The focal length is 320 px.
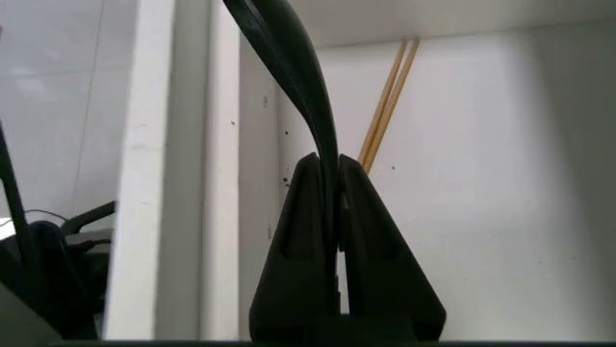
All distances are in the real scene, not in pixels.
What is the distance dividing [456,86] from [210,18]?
8.83 inches

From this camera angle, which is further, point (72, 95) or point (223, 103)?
point (72, 95)

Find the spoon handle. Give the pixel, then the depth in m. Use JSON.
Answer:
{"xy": [288, 58], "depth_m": 0.090}

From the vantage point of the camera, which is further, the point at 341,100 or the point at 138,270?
the point at 341,100

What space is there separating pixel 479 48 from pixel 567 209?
16.0 centimetres

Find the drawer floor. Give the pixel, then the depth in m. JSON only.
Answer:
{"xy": [500, 193], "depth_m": 0.260}

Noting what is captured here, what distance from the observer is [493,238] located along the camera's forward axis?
0.827ft

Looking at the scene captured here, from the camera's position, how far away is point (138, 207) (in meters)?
0.114

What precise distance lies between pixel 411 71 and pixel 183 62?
0.225m

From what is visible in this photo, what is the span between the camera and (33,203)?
745mm

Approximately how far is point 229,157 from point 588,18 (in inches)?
13.69

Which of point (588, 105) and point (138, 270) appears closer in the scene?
point (138, 270)

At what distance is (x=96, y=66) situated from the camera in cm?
82.1

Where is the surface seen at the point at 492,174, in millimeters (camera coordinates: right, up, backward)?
(160, 0, -265)

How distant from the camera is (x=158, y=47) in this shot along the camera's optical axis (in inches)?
5.07

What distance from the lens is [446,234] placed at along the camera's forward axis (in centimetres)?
25.7

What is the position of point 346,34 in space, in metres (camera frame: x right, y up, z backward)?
(0.039, 0.132, -0.293)

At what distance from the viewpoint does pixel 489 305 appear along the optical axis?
24.0 cm

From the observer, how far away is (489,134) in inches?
10.75
